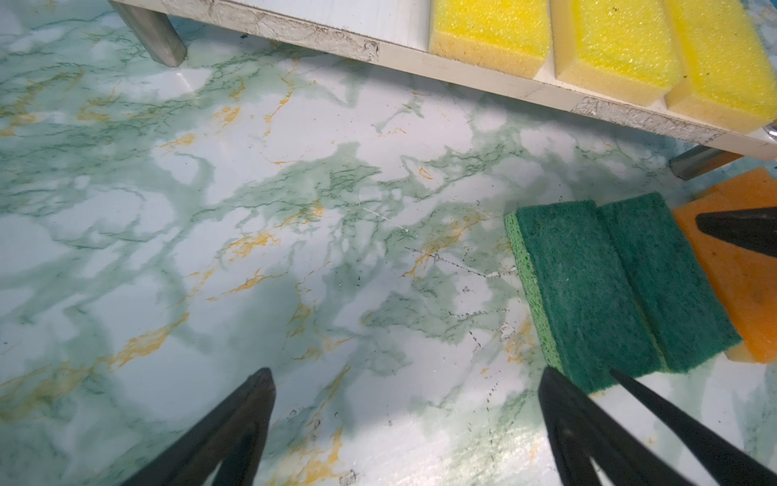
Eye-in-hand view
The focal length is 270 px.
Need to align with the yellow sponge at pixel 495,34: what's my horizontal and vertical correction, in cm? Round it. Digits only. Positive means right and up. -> (5, 11)
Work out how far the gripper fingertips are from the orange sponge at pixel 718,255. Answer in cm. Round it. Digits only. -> 28
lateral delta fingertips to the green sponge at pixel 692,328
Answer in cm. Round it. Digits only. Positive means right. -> 20
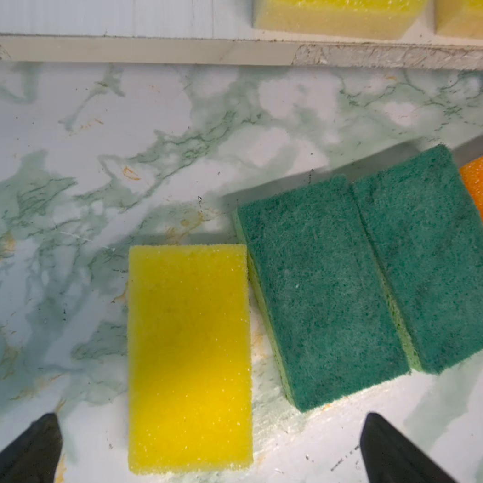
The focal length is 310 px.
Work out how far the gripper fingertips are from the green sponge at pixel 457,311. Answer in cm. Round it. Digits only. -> 17
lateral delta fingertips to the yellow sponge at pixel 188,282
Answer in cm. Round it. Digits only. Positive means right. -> -1
